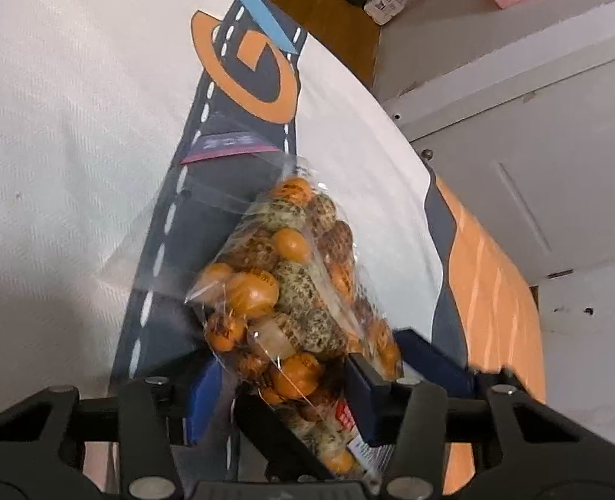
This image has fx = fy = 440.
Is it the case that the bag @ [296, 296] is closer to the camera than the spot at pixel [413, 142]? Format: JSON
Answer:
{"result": true}
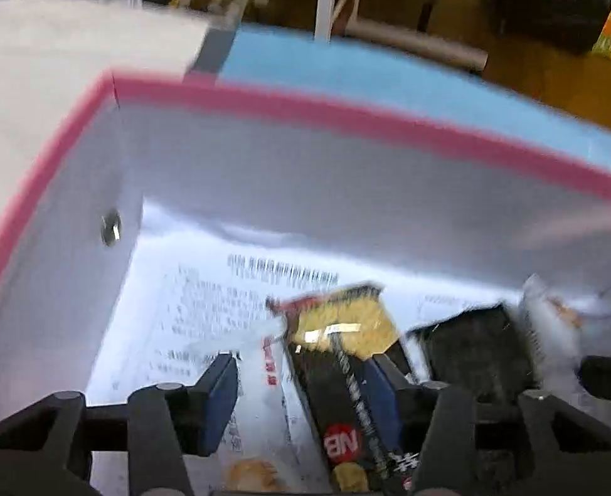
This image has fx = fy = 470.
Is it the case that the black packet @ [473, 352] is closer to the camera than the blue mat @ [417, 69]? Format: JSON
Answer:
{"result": true}
